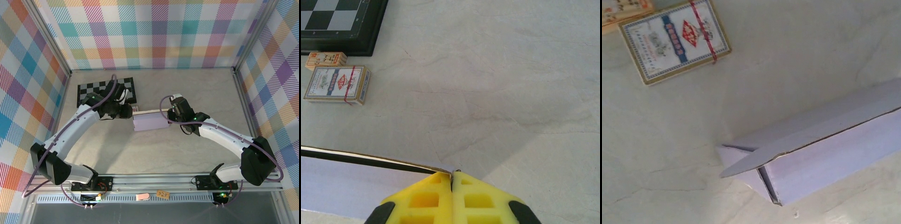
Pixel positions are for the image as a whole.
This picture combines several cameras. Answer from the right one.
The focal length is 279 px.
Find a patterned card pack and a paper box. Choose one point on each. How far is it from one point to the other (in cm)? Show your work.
Patterned card pack: pixel (675, 37), depth ≈ 25.4 cm
Paper box: pixel (870, 135), depth ≈ 16.3 cm
Offset in the image plane ≈ 16.7 cm
Depth offset = 25.4 - 16.3 = 9.1 cm
Total distance = √(offset in the image plane² + depth offset²) = √(16.7² + 9.1²) = 19.0 cm
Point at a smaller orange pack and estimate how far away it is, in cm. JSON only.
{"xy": [615, 8], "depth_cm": 24.5}
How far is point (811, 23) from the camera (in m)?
0.304
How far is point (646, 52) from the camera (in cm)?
24.9
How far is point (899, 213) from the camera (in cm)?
33.5
